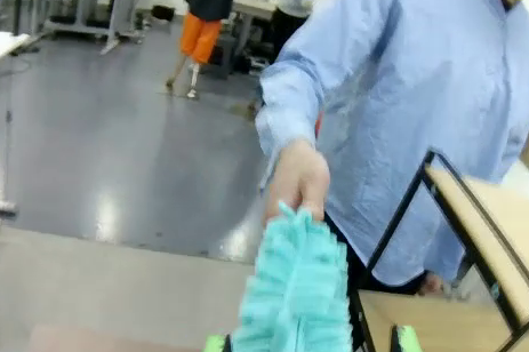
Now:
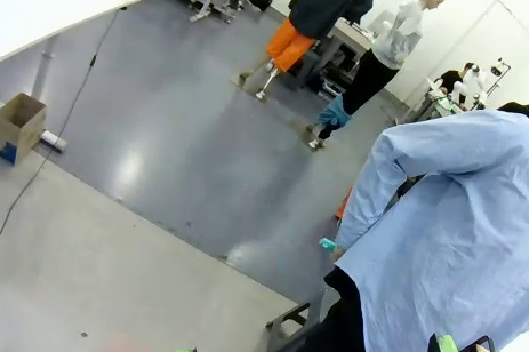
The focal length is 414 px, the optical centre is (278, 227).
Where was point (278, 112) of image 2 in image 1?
[216, 103]
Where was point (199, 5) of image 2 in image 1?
[105, 37]
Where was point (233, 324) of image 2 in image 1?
[235, 311]
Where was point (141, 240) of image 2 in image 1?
[116, 266]
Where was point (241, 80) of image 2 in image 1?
[169, 87]
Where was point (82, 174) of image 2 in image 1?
[41, 226]
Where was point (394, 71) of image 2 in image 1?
[307, 18]
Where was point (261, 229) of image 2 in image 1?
[233, 213]
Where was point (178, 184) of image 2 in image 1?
[137, 201]
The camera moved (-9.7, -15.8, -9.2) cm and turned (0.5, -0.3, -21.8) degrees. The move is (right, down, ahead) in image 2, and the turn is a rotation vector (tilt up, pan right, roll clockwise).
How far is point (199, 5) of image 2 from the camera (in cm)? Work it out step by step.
In image 1: (105, 37)
Lens distortion: too large to triangulate
Depth ≈ 440.6 cm
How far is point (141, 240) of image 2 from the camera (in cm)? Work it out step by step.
In image 1: (116, 266)
Lens distortion: too large to triangulate
Depth ≈ 187.1 cm
